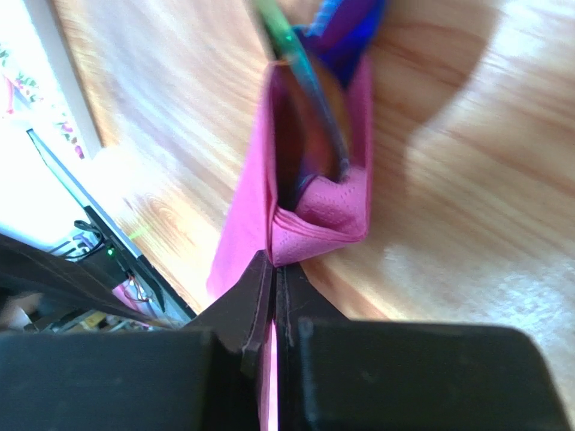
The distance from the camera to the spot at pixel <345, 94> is 0.10 m.
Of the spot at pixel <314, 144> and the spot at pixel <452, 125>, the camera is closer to the spot at pixel <452, 125>.
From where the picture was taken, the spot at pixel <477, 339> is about 0.03 m away.
